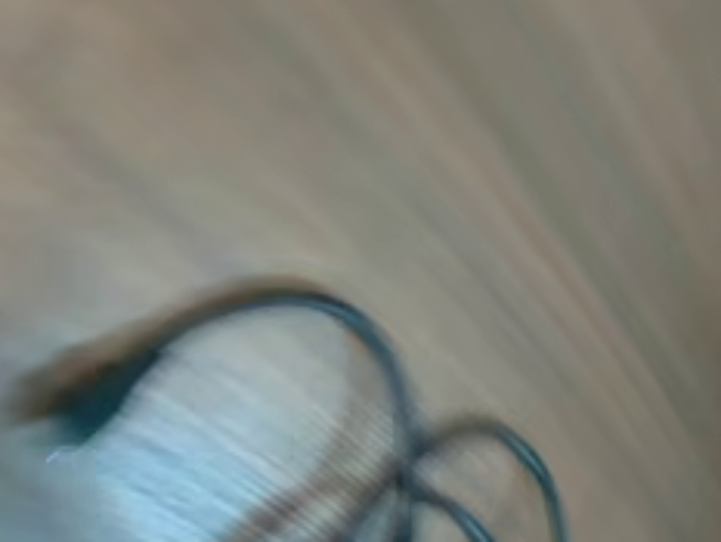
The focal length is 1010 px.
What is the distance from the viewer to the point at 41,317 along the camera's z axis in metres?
0.262

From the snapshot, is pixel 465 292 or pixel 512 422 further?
pixel 512 422

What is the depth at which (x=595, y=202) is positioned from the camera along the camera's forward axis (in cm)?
42.6

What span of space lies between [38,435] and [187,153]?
8.8cm

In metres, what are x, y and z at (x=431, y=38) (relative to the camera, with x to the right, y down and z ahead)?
(0.023, -0.077, 0.341)

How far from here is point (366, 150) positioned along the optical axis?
33.1 cm

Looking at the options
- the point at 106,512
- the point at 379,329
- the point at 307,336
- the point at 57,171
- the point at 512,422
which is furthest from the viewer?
the point at 512,422

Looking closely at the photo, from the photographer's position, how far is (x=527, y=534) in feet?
1.456

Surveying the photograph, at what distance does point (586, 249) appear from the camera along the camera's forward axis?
428mm

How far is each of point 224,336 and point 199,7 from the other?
9.6cm

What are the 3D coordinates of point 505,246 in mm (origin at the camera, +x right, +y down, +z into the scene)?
(55, -9, 391)

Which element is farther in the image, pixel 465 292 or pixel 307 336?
pixel 465 292

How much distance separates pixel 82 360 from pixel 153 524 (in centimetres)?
6.2

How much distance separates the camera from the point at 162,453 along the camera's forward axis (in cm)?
29.8

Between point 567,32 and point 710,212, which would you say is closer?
point 567,32

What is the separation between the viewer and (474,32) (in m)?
0.355

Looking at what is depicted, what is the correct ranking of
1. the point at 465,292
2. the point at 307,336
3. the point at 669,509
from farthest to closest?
the point at 669,509 > the point at 465,292 > the point at 307,336

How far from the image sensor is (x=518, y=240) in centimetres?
39.5

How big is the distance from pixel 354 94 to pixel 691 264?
239mm

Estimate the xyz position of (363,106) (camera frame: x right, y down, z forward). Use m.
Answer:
(0.001, -0.052, 0.326)

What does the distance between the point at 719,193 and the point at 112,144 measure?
1.084 feet

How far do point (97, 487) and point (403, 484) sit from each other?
13.3cm

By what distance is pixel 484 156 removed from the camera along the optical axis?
0.372 meters
